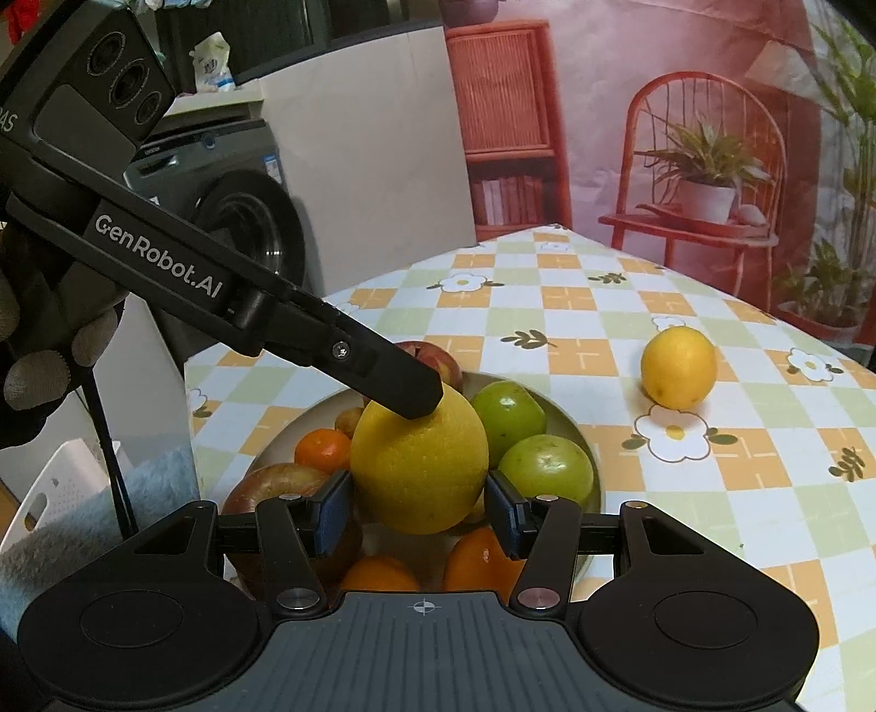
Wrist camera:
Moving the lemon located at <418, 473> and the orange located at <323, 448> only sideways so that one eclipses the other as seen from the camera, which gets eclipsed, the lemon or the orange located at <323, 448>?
the orange
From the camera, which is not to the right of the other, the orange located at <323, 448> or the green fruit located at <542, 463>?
the orange
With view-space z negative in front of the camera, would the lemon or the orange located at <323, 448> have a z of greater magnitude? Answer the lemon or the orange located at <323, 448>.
the orange
